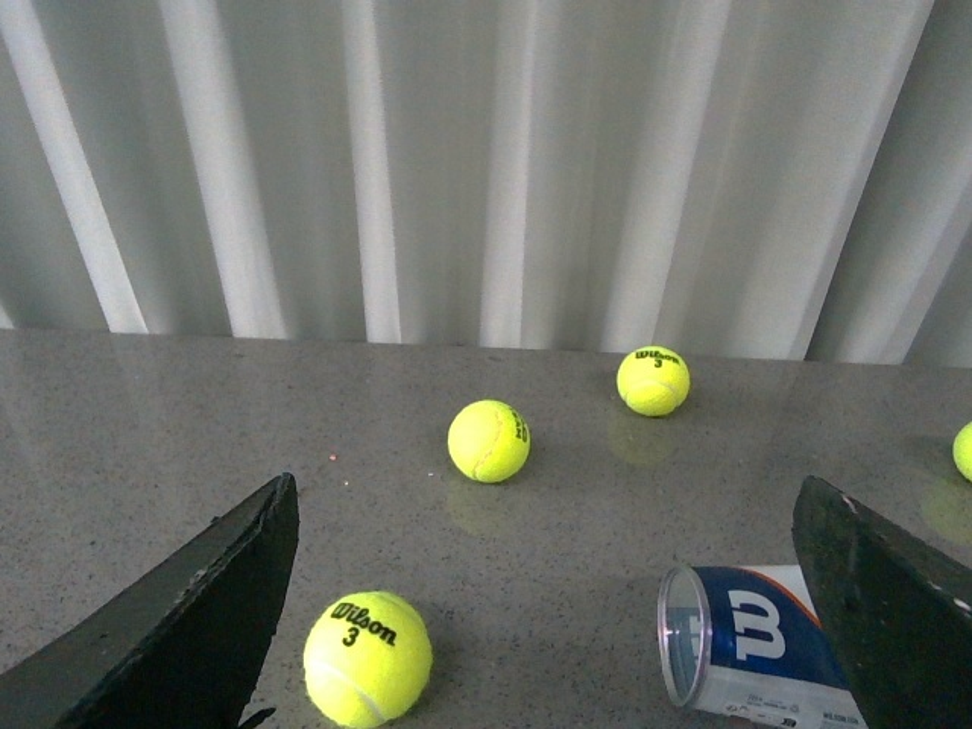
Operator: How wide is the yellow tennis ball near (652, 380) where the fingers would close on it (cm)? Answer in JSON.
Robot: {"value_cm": 6.8}
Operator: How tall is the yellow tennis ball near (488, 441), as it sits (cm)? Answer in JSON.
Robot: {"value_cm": 6.1}
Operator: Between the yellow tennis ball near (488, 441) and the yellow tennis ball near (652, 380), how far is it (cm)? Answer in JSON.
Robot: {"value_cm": 19.0}
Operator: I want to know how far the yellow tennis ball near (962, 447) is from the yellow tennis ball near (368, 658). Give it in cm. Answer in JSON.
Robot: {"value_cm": 55.1}
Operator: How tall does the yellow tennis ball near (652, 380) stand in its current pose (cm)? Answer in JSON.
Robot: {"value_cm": 6.3}
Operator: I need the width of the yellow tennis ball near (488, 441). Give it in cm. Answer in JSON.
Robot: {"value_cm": 6.6}
